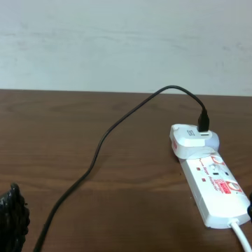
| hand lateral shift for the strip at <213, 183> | 10.8 centimeters to the right |
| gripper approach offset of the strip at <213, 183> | 17.6 centimeters |
